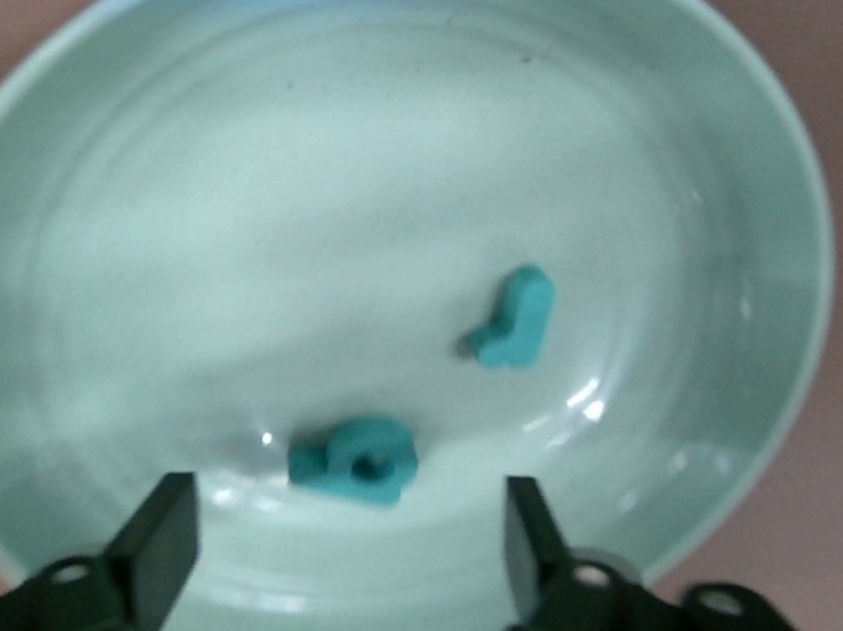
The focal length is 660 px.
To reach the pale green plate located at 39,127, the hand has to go left.
